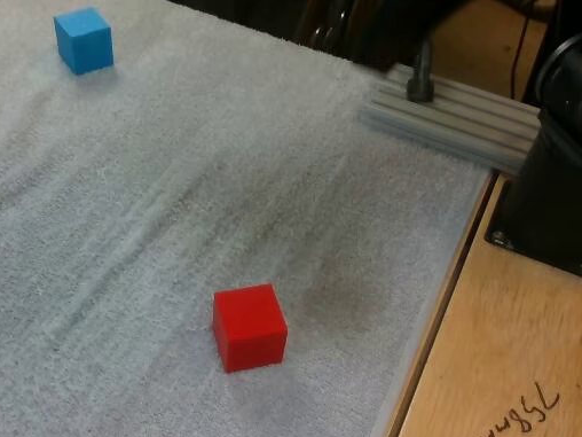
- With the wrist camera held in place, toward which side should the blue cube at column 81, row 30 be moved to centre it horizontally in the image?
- right
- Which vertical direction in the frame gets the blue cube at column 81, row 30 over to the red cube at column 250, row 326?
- down
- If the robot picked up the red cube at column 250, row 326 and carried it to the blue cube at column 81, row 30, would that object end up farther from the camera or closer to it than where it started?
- farther
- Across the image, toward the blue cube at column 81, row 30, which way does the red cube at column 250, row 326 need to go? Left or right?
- left
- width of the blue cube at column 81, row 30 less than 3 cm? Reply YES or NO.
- NO
